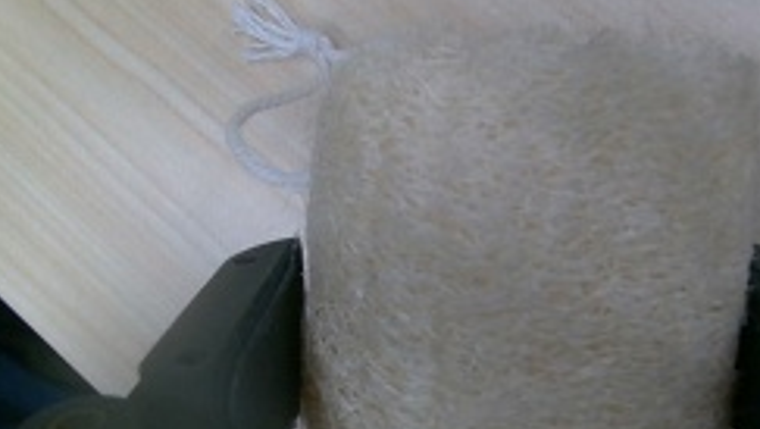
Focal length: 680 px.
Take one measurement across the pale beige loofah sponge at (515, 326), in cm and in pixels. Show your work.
Actual size ≈ 5.2 cm
Edges: (307, 315), (735, 338)
Size in the image = √((735 - 307)² + (338 - 315)²) = 429 px
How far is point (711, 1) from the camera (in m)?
0.117
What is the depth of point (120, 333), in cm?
17.8
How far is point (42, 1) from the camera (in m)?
0.163
